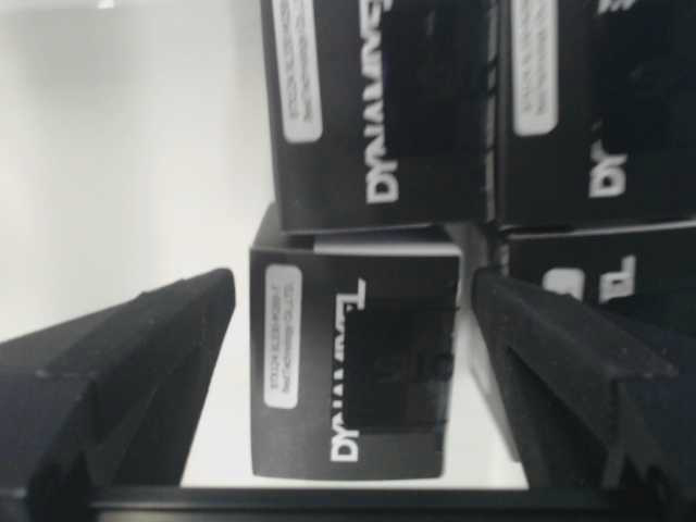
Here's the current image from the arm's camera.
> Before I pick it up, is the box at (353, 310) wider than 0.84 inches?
yes
